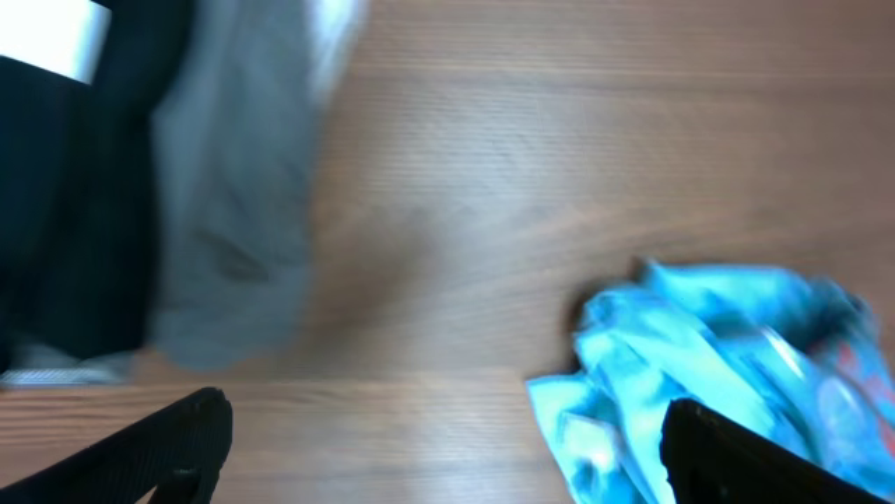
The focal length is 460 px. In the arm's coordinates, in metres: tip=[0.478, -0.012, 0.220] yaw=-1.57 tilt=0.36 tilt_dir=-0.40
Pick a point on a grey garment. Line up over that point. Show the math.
Grey garment: at (238, 116)
Spot straight below the gripper: (400, 259)
Error right in the picture ~ -0.079 m
Error up in the picture ~ 0.081 m
Picture right, in the arm's axes = (cos(yaw), sin(yaw)) = (cos(-1.57), sin(-1.57)) = (0.001, -1.000)
Picture up, in the arm's axes = (-sin(yaw), cos(yaw)) = (1.000, 0.001)
Move = error right * picture right + error up * picture up = -0.079 * (0.001, -1.000) + 0.081 * (1.000, 0.001) = (0.081, 0.079) m
New position = tip + move = (0.478, -0.012) + (0.081, 0.079) = (0.559, 0.067) m
Distance to move = sqrt(0.081**2 + 0.079**2) = 0.113 m
Lined up to begin with (within 0.02 m)? 0.113 >= 0.02, so no
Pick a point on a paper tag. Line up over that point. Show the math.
Paper tag: at (51, 28)
Spot straight below the gripper: (400, 259)
Error right in the picture ~ -0.116 m
Error up in the picture ~ 0.097 m
Picture right, in the arm's axes = (cos(yaw), sin(yaw)) = (cos(-1.57), sin(-1.57)) = (0.001, -1.000)
Picture up, in the arm's axes = (-sin(yaw), cos(yaw)) = (1.000, 0.001)
Move = error right * picture right + error up * picture up = -0.116 * (0.001, -1.000) + 0.097 * (1.000, 0.001) = (0.097, 0.116) m
New position = tip + move = (0.478, -0.012) + (0.097, 0.116) = (0.575, 0.104) m
Distance to move = sqrt(0.097**2 + 0.116**2) = 0.151 m
Lined up to begin with (within 0.02 m)? 0.151 >= 0.02, so no
